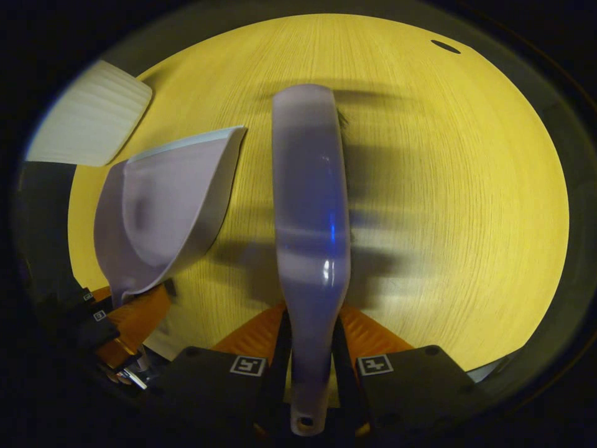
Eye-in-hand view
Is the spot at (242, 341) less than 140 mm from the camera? Yes
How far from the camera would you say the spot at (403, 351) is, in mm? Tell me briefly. The spot at (403, 351) is at a depth of 61 mm.
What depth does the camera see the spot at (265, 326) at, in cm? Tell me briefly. The z-distance from the camera to the spot at (265, 326) is 9.9 cm.
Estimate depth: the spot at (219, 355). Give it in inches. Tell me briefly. The depth of the spot at (219, 355) is 2.5 in.
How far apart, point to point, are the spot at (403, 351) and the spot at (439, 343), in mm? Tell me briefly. The distance from the spot at (403, 351) to the spot at (439, 343) is 128 mm.
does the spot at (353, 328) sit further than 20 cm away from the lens No
